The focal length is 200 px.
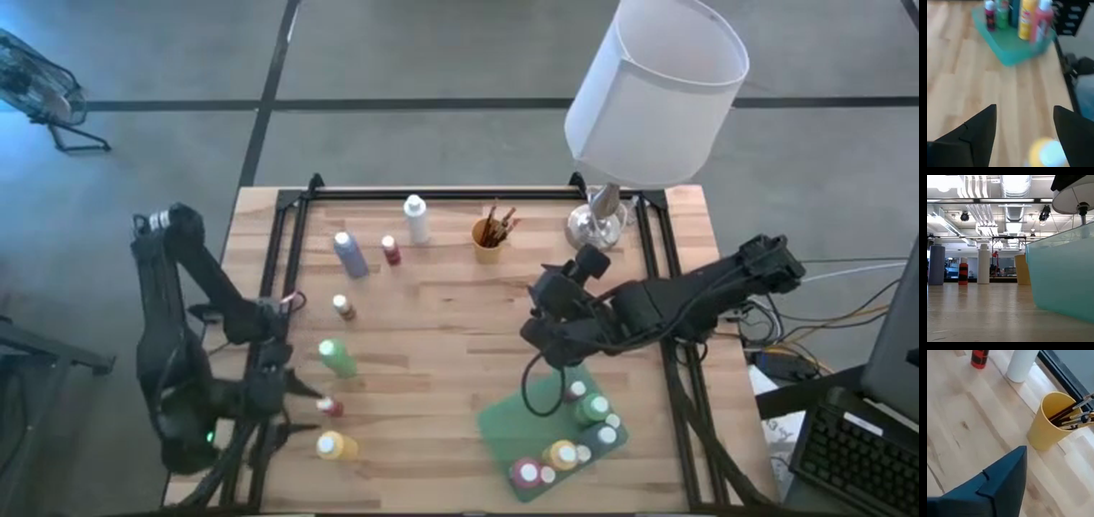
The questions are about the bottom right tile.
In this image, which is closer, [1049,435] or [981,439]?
[1049,435]

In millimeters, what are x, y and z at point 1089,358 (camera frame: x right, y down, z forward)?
(875, -836, 2099)

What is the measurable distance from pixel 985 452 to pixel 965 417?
80 mm

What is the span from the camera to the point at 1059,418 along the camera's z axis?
380 mm

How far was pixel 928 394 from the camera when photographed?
1.357ft

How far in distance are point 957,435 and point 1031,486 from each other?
0.161 meters

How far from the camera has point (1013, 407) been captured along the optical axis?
44.9 centimetres

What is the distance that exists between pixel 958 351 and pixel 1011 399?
16.8cm

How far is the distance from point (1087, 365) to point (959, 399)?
1952 mm

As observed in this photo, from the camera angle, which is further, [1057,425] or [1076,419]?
[1057,425]

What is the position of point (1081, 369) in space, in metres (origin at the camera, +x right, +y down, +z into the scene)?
(0.718, -0.661, 1.959)

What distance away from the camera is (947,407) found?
41.1 centimetres

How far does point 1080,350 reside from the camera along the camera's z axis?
2110 millimetres

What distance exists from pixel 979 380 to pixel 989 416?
93mm

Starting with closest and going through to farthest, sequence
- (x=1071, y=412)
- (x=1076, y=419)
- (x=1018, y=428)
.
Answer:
1. (x=1076, y=419)
2. (x=1071, y=412)
3. (x=1018, y=428)

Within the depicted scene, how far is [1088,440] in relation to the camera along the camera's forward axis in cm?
45.9

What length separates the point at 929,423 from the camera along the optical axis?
1.270 feet

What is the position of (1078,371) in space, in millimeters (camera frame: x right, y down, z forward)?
(682, -624, 1934)

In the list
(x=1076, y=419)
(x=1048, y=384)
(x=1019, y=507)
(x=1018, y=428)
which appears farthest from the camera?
(x=1048, y=384)

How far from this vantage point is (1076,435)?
0.456m

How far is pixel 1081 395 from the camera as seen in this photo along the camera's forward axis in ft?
1.654

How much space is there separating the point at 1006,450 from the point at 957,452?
0.275ft
